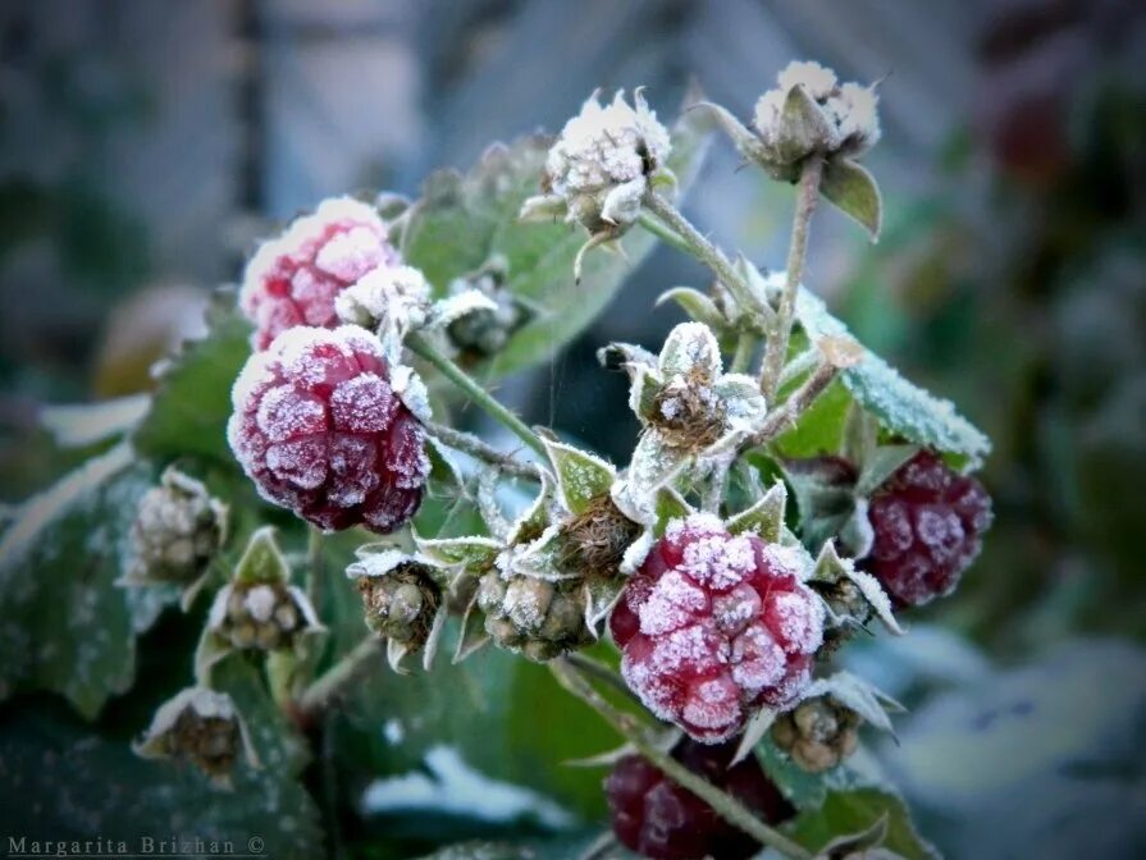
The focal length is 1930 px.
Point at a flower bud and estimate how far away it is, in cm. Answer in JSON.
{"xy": [606, 163], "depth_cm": 16.1}
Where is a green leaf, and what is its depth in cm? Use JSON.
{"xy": [530, 247], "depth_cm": 20.5}
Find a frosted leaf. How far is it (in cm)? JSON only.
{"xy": [896, 393], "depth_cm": 17.5}
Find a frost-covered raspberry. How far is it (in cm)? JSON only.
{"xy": [717, 627], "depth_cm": 14.4}
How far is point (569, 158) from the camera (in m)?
0.163
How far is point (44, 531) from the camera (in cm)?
21.6
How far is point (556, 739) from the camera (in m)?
0.226
